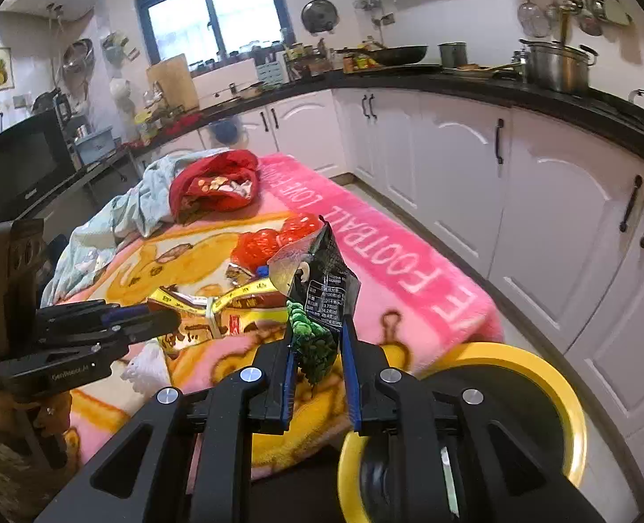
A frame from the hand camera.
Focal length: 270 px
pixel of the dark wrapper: (322,284)
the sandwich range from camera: Sandwich not visible.
